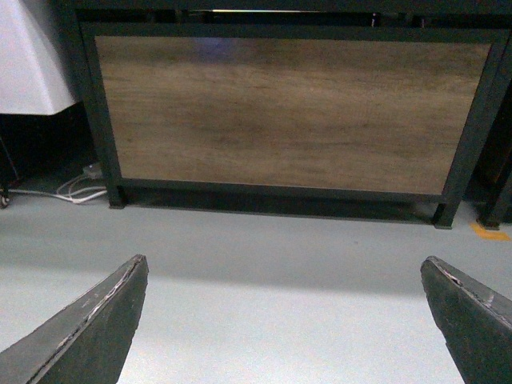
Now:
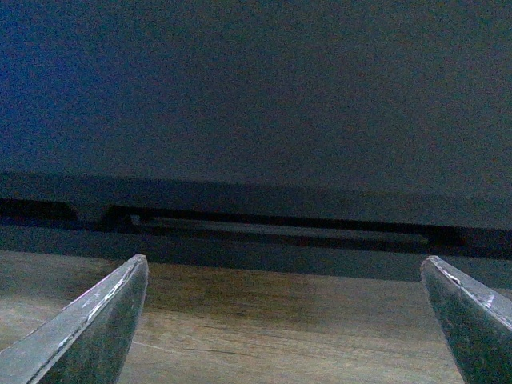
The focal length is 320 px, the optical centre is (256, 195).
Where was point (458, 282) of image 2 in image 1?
on the gripper
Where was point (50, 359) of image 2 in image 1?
on the gripper
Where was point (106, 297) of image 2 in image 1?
on the gripper
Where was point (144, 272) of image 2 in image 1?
on the gripper
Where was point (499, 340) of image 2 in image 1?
on the gripper
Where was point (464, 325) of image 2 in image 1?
on the gripper
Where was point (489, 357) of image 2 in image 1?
on the gripper
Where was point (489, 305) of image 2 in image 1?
on the gripper
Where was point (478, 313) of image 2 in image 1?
on the gripper
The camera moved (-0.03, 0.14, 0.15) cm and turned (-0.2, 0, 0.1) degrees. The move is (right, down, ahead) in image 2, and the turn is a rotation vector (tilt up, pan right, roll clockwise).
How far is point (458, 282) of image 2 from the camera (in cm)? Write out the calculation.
Match in image 1: it moves with the camera, so can't triangulate
Estimated depth ~ 8.5 cm
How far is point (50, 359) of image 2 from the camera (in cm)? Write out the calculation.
Match in image 1: it moves with the camera, so can't triangulate
Estimated depth ~ 6.1 cm
